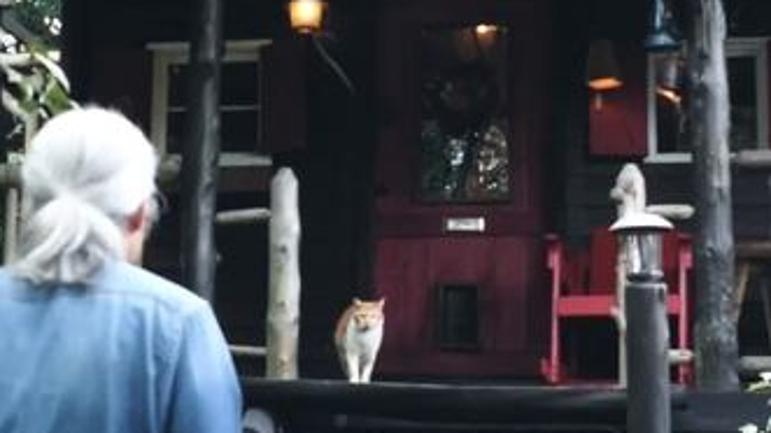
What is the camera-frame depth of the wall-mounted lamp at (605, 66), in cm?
804.7
